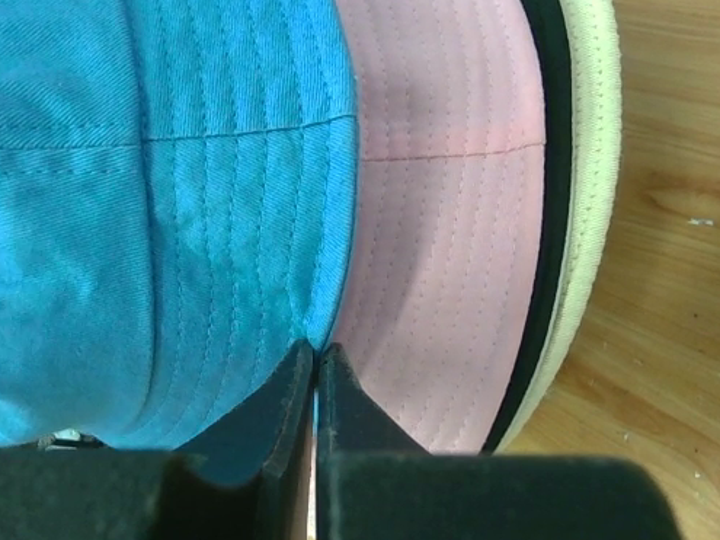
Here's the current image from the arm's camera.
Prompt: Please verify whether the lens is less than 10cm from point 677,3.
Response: No

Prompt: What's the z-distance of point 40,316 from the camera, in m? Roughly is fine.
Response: Maybe 0.12m.

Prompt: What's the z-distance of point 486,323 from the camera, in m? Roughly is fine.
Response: Roughly 0.16m from the viewpoint.

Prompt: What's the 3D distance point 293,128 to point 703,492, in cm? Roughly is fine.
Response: Roughly 22cm.

